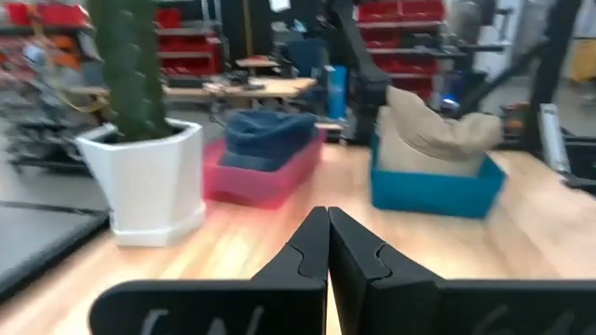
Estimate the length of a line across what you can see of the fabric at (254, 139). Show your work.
Real span ≈ 14.5 cm
Opposite edges: (226, 137), (305, 144)
Span in pixels = √((305 - 226)² + (144 - 137)²) = 79 px
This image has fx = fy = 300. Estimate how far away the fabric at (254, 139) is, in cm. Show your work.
Distance from the camera = focal length × real span / span in pixels = 300 × 14.5 / 79 = 55.1 cm
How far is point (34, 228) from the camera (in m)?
2.15
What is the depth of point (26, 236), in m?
2.06
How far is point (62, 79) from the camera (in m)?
2.53
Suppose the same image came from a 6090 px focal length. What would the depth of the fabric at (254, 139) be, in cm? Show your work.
Distance from the camera = focal length × real span / span in pixels = 6090 × 14.5 / 79 = 1117.8 cm
